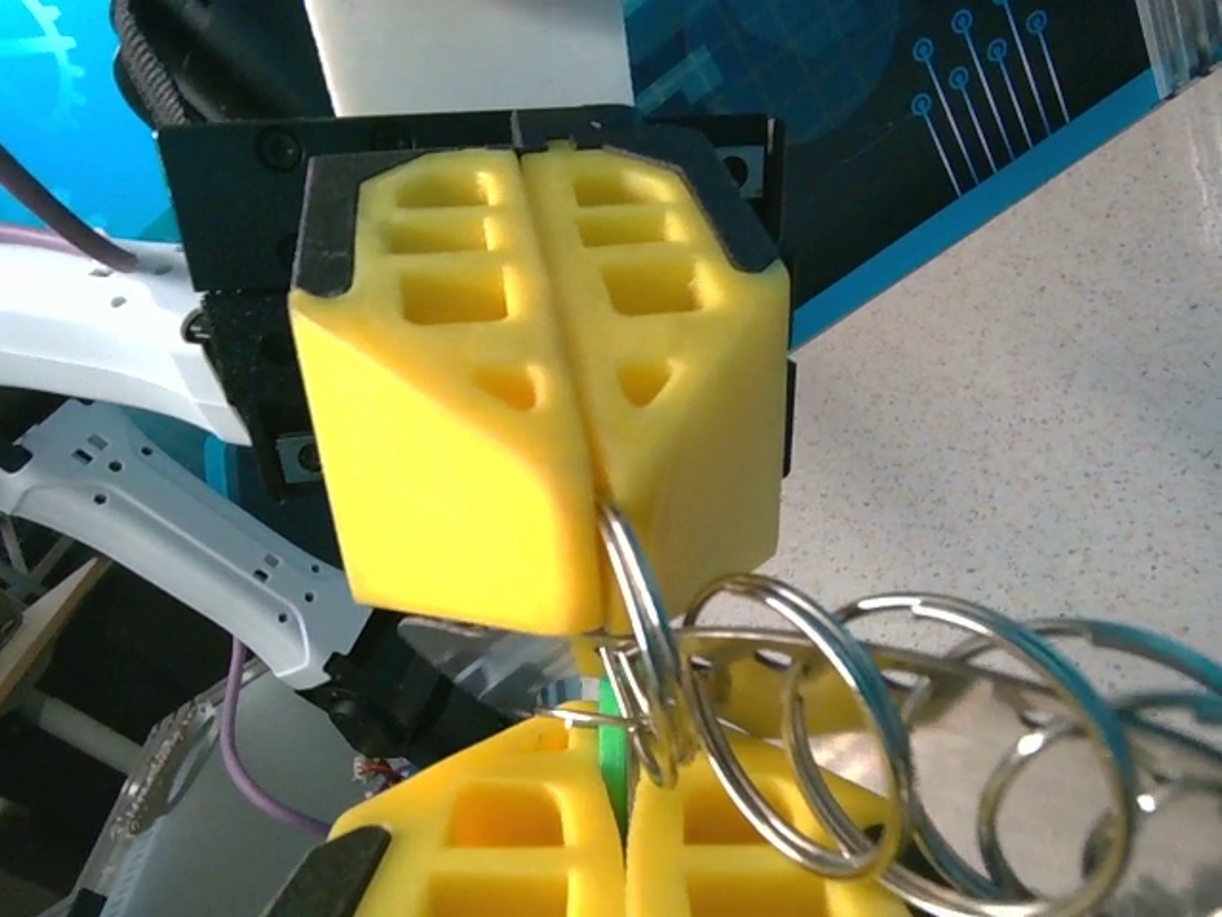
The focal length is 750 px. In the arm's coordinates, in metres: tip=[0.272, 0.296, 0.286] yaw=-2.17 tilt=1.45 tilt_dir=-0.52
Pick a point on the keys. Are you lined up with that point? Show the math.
Keys: at (611, 736)
Going straight down, the gripper lands at: (624, 743)
Error right in the image ≈ 0.008 m
Error up in the image ≈ -0.009 m
Image right, in the arm's axes = (cos(yaw), sin(yaw)) = (cos(-2.17), sin(-2.17)) = (-0.564, -0.826)
Image up, in the arm's axes = (-sin(yaw), cos(yaw)) = (0.826, -0.564)
Move = error right * image right + error up * image up = 0.008 * (-0.564, -0.826) + (-0.009) * (0.826, -0.564) = (-0.012, -0.002) m
Target = tip + move = (0.272, 0.296) + (-0.012, -0.002) = (0.260, 0.294) m
Length of the move = sqrt((-0.012)^2 + (-0.002)^2) = 0.012 m
Lined up (within 0.02 m)? 0.012 < 0.02, so yes
